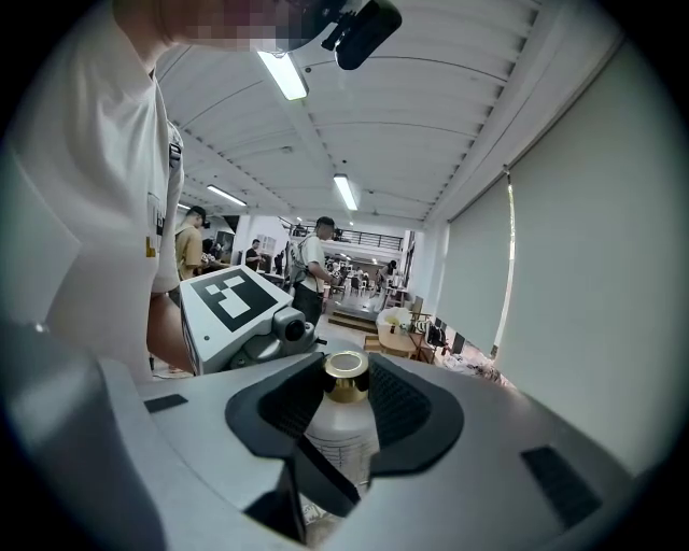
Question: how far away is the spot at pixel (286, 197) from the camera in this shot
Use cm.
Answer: 401.3 cm

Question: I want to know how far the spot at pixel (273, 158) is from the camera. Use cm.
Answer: 229.2 cm

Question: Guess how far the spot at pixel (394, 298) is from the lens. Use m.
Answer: 4.655 m

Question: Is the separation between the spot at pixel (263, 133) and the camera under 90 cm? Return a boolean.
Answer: false

